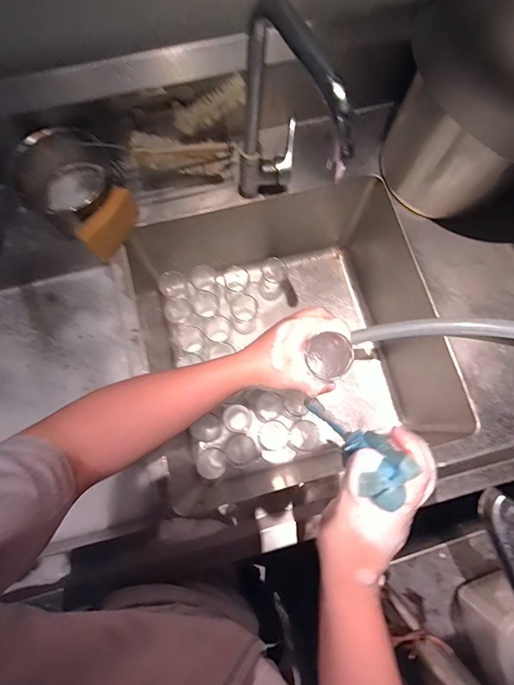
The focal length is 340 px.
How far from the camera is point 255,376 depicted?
42.0 centimetres

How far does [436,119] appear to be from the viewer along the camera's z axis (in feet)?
1.756

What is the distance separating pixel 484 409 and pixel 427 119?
0.477m

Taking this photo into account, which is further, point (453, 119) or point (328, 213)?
point (328, 213)

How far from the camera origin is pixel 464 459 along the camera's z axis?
1.776 feet

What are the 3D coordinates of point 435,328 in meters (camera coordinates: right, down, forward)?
(0.306, -0.024, 0.591)

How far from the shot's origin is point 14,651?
0.185m

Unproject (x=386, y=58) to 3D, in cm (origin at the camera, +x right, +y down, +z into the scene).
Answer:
(23.5, -51.4, 62.1)

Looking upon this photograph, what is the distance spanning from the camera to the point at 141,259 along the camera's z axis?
0.795 metres

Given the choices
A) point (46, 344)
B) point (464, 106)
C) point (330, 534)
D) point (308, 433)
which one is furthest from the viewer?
point (308, 433)

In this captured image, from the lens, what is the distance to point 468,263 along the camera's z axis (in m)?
0.637

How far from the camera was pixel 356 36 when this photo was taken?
22.63 inches

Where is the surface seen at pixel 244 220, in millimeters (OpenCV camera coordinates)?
(-31, -300, 843)

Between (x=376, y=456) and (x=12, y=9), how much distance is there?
0.945 metres

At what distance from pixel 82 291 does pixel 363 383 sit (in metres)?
0.679

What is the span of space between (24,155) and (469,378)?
2.743 ft

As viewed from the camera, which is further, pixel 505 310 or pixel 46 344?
pixel 46 344

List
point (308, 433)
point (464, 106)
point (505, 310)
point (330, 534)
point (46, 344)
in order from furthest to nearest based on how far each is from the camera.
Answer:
1. point (308, 433)
2. point (46, 344)
3. point (505, 310)
4. point (464, 106)
5. point (330, 534)

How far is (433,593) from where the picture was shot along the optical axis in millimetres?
455

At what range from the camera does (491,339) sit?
22.10 inches

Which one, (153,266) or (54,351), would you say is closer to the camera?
(54,351)

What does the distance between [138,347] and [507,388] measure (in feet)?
2.069

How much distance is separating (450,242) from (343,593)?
24.02 inches
